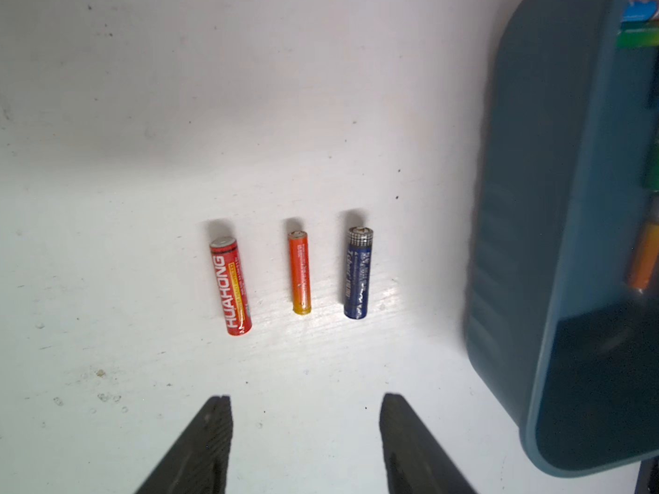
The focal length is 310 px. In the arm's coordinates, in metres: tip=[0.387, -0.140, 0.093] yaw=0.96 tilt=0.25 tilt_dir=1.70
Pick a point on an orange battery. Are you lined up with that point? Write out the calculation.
Orange battery: at (296, 237)
Spot straight below the gripper: (282, 284)
Offset right in the image ~ 0.008 m
Offset up in the image ~ 0.027 m
Image right, in the arm's axes = (cos(yaw), sin(yaw)) = (cos(0.96), sin(0.96)) = (0.574, 0.819)
Image up, in the arm's axes = (-sin(yaw), cos(yaw)) = (-0.819, 0.574)
Move = offset right * image right + offset up * image up = 0.008 * (0.574, 0.819) + 0.027 * (-0.819, 0.574) = (-0.018, 0.022) m
Target = tip + move = (0.387, -0.140) + (-0.018, 0.022) = (0.369, -0.118) m
Length of the move = sqrt((-0.018)**2 + 0.022**2) = 0.028 m
Lined up (within 0.02 m)? 0.028 >= 0.02, so no
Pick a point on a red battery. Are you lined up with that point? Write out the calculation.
Red battery: at (225, 251)
Spot straight below the gripper: (282, 284)
Offset right in the image ~ -0.027 m
Offset up in the image ~ 0.025 m
Image right, in the arm's axes = (cos(yaw), sin(yaw)) = (cos(0.96), sin(0.96)) = (0.574, 0.819)
Image up, in the arm's axes = (-sin(yaw), cos(yaw)) = (-0.819, 0.574)
Move = offset right * image right + offset up * image up = -0.027 * (0.574, 0.819) + 0.025 * (-0.819, 0.574) = (-0.036, -0.008) m
Target = tip + move = (0.387, -0.140) + (-0.036, -0.008) = (0.351, -0.148) m
Length of the move = sqrt((-0.036)**2 + (-0.008)**2) = 0.037 m
Lined up (within 0.02 m)? 0.037 >= 0.02, so no
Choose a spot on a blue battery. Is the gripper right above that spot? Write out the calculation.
Blue battery: at (358, 253)
Spot straight below the gripper: (282, 284)
Offset right in the image ~ 0.039 m
Offset up in the image ~ 0.019 m
Image right, in the arm's axes = (cos(yaw), sin(yaw)) = (cos(0.96), sin(0.96)) = (0.574, 0.819)
Image up, in the arm's axes = (-sin(yaw), cos(yaw)) = (-0.819, 0.574)
Move = offset right * image right + offset up * image up = 0.039 * (0.574, 0.819) + 0.019 * (-0.819, 0.574) = (0.007, 0.043) m
Target = tip + move = (0.387, -0.140) + (0.007, 0.043) = (0.394, -0.097) m
Length of the move = sqrt(0.007**2 + 0.043**2) = 0.044 m
Lined up (within 0.02 m)? 0.044 >= 0.02, so no
